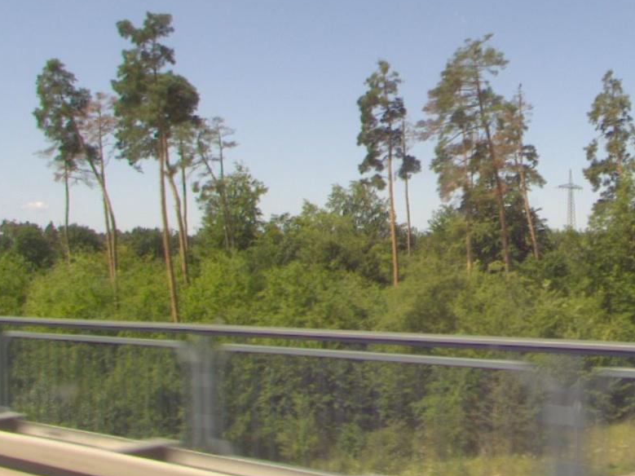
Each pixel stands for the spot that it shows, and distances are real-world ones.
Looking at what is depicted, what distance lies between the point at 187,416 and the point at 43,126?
60.4 metres

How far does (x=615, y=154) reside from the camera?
208 feet

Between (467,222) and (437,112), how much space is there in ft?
29.8

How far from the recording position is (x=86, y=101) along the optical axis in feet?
207

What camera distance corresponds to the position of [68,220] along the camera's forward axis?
7931 cm

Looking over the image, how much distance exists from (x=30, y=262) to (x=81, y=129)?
10556 millimetres

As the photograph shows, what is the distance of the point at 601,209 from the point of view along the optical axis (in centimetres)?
6064

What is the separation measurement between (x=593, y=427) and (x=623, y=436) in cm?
219

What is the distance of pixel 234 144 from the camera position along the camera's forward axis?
79.1 metres

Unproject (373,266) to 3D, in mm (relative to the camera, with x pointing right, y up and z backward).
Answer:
(4985, -2359, -69620)

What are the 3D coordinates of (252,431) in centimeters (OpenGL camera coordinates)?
(-311, -928, -4086)

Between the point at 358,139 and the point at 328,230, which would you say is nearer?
the point at 358,139

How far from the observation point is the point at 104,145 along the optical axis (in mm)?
72698

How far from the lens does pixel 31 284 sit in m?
64.7

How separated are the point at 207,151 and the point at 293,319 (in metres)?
33.3

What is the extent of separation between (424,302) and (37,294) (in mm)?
29973

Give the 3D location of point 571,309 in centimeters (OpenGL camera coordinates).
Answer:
(1712, -461, -5186)

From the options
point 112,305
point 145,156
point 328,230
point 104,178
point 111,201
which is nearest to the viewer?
point 112,305

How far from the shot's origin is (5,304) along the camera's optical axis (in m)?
61.8

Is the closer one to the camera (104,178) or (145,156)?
(145,156)

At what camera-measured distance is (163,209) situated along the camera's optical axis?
1984 inches

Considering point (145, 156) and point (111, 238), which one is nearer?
point (145, 156)

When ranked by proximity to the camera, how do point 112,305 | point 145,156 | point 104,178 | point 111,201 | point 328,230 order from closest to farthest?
point 112,305, point 111,201, point 145,156, point 104,178, point 328,230
